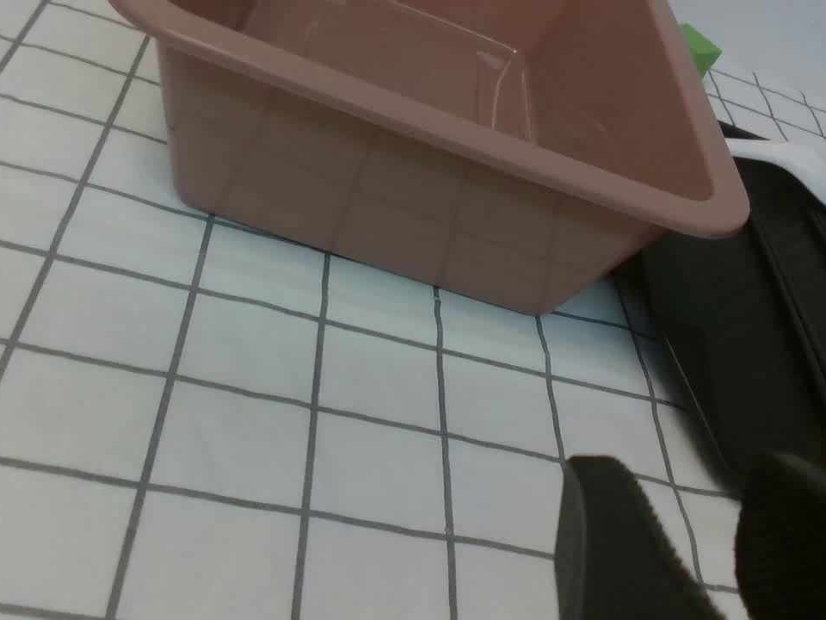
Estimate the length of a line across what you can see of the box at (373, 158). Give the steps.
Physical size ≈ 20.5 cm
Edges: (171, 158), (731, 158)
Size in the image = 731 - 171 = 560 px
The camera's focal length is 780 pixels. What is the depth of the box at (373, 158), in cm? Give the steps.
Distance = focal length · physical size / size in the image = 780 · 20.5 / 560 = 28.6 cm
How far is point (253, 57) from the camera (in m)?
0.222
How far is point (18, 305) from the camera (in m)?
0.245
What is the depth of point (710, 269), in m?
0.399
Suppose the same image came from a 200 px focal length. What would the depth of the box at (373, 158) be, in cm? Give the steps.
Distance = focal length · physical size / size in the image = 200 · 20.5 / 560 = 7.3 cm
